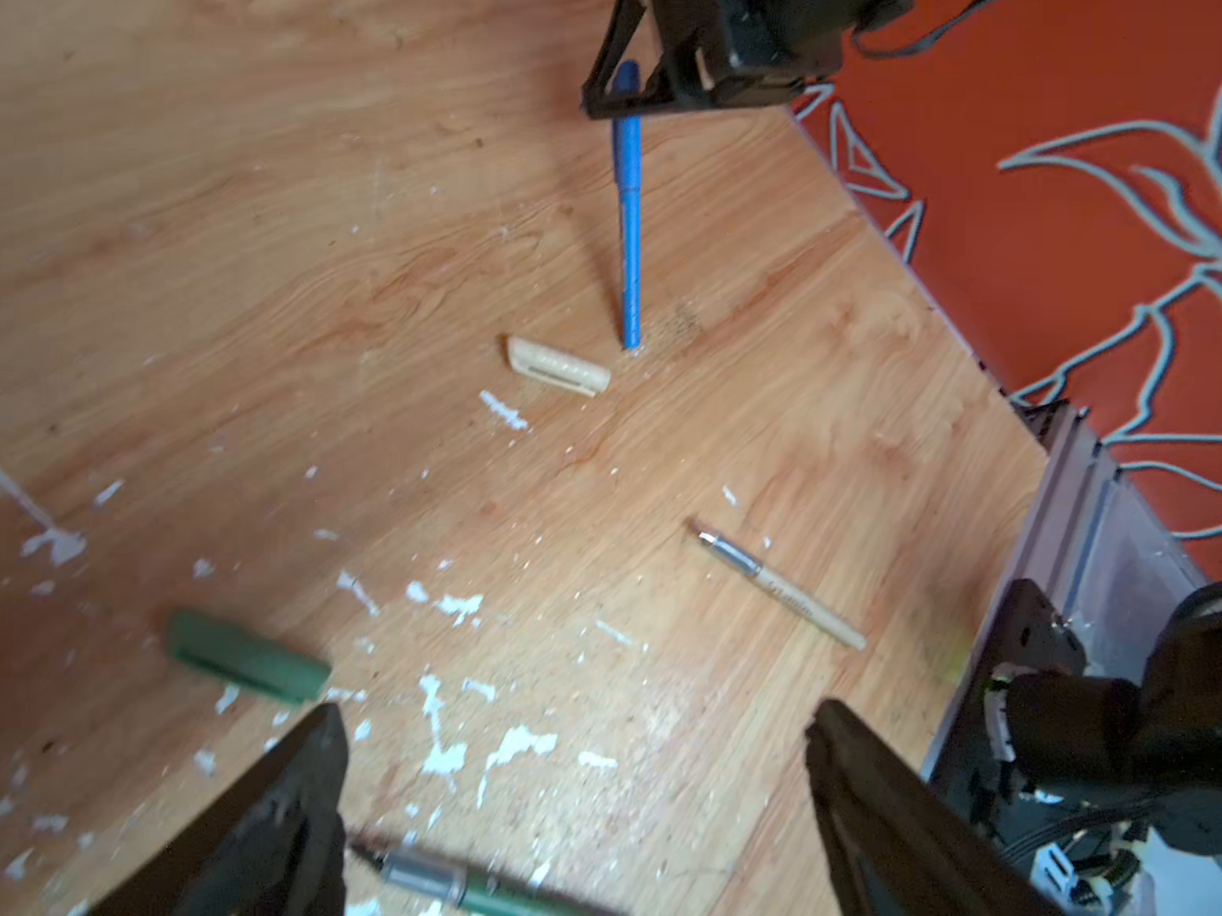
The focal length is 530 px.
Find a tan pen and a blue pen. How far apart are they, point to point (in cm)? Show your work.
Tan pen: at (714, 538), depth ~ 28.7 cm
Blue pen: at (625, 85), depth ~ 27.0 cm
Difference across the image ~ 22.5 cm
Depth difference = 28.7 - 27.0 = 1.7 cm
Distance = sqrt(difference across the image**2 + depth difference**2) = sqrt(22.5**2 + 1.7**2) = 22.6 cm
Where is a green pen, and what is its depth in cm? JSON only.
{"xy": [411, 868], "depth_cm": 19.4}
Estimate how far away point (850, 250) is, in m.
0.432
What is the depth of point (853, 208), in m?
0.451
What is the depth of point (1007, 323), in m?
0.502
